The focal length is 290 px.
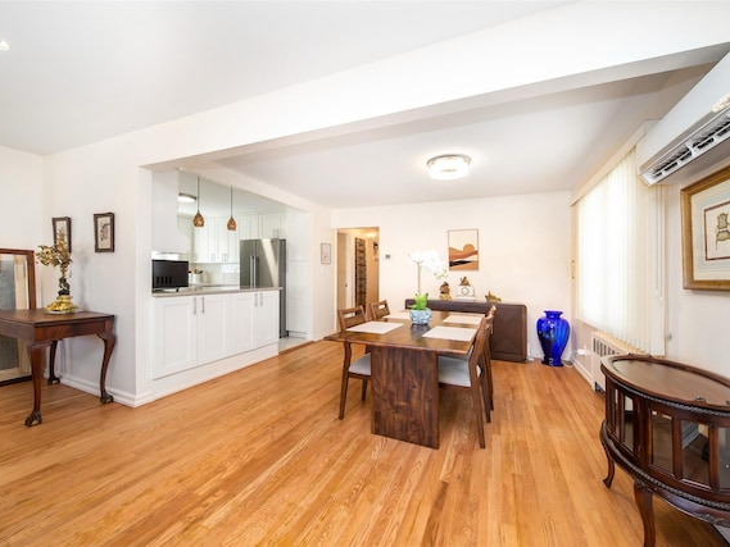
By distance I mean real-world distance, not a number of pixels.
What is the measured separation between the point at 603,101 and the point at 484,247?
268 centimetres

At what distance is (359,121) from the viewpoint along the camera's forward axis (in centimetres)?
168

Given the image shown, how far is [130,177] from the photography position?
2634 millimetres

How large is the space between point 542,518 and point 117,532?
6.36 ft

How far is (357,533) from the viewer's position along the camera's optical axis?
1281 mm

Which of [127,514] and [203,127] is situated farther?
[203,127]

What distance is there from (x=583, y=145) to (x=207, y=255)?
6390mm

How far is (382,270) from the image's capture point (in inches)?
201

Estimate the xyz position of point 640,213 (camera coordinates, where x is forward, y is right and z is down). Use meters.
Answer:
(1.93, 1.98, -0.43)

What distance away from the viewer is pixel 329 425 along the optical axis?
86.8 inches

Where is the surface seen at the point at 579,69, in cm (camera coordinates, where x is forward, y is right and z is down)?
(119, 94, -89)

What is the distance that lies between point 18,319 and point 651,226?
463cm

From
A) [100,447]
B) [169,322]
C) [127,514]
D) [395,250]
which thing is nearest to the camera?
[127,514]

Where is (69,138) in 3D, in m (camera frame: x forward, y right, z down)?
(2.81, -2.69, -1.24)

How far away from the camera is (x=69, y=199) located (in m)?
3.06

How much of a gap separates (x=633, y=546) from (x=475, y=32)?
2430mm

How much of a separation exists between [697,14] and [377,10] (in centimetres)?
127

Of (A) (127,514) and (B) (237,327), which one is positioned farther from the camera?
(B) (237,327)

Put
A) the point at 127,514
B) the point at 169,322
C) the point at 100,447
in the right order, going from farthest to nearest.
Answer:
the point at 169,322, the point at 100,447, the point at 127,514

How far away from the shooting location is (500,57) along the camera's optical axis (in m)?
1.34

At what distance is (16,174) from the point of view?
10.2ft

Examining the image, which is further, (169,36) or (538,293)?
(538,293)

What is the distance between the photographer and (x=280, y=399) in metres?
2.69
